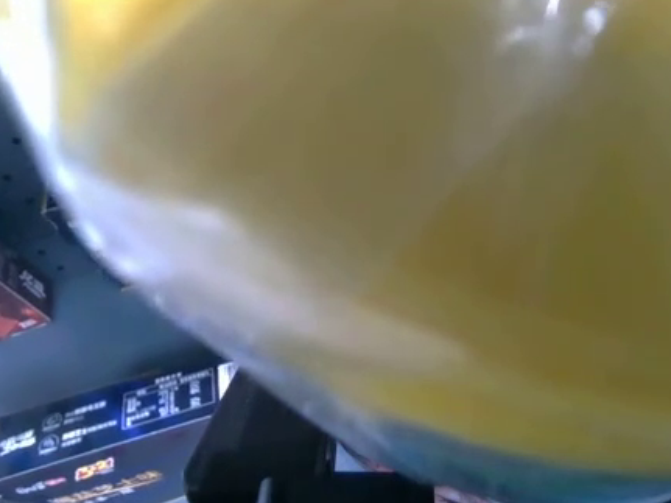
Of pixel (172, 397) and pixel (52, 352), which has the smaller depth? pixel (172, 397)
Where along the depth axis is pixel (91, 418), counting from the camera? 26.9 cm
How far does pixel (210, 391) lie from the point of view of this shot? 26.5 cm
Could you estimate how far pixel (119, 304) is from the camera? 44.3 cm
Is pixel (86, 488) less than 63 cm away from where the picture was taken? yes
What's the depth of pixel (123, 302) in this frame? 44.3 cm
So how far is pixel (91, 418) from pixel (210, 391)? 6.0 cm
